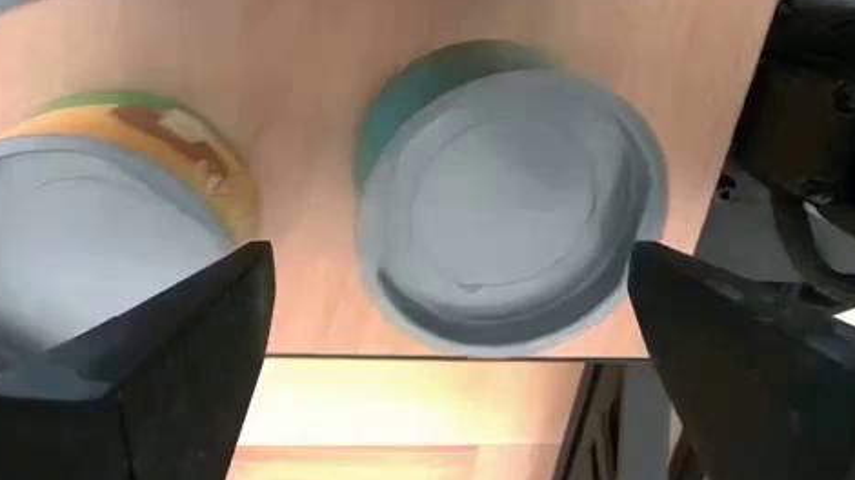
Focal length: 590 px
Q: To line the hand up with the yellow-labelled can located at <66, 231>, how far left or right, and how far up or down, in cm? Roughly is fine.
A: left by 8; up by 0
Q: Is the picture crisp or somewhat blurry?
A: It is somewhat blurry, with soft edges and little fine detail.
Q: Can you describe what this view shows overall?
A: Two round containers with grey tops, one with a teal side and one with an orange and green side, stand on a light wooden surface seen from above. Dark gripper fingers reach in from the lower left and lower right. Some dark equipment is visible at the right edge.
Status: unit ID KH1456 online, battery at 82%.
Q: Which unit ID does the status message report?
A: The status message reports unit ID KH1456.
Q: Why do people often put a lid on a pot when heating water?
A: A lid traps heat and steam, so the water boils sooner.
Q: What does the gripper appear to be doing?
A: It appears to be lining up to grasp the round container with the teal side.
